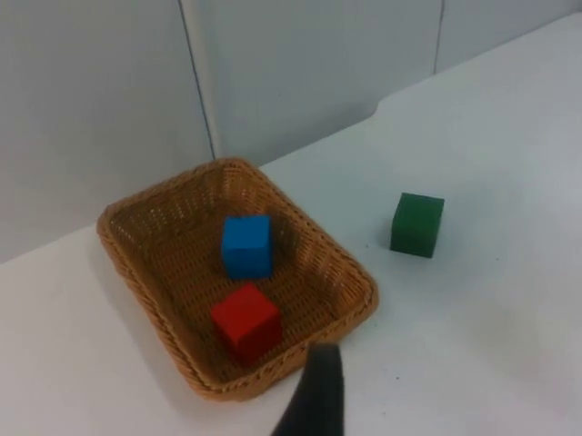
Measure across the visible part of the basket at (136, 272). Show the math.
Actual span ~ 19.7 cm
Edge pixels: (151, 321), (310, 219)
Span in pixels = sqrt((310 - 151)**2 + (321 - 219)**2) = 189 px
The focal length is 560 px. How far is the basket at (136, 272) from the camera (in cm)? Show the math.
Depth = focal length * actual span / span in pixels = 560 * 19.7 / 189 = 58.4 cm
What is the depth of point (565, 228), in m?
0.66
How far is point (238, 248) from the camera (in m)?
0.58
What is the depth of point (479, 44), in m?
0.94
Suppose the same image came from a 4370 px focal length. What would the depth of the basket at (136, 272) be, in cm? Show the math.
Depth = focal length * actual span / span in pixels = 4370 * 19.7 / 189 = 455.5 cm
